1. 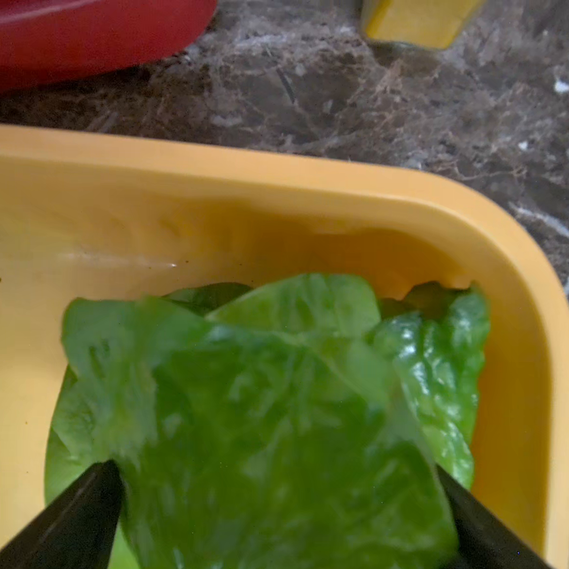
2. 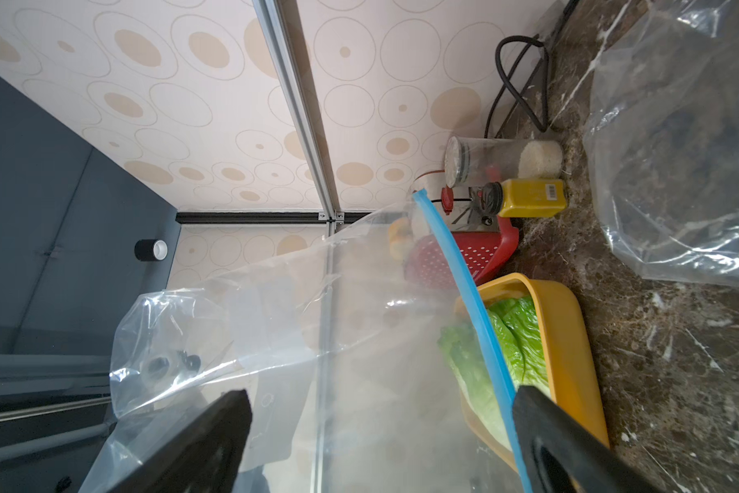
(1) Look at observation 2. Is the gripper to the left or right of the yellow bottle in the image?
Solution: Left
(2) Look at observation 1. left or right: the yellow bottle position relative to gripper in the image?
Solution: Right
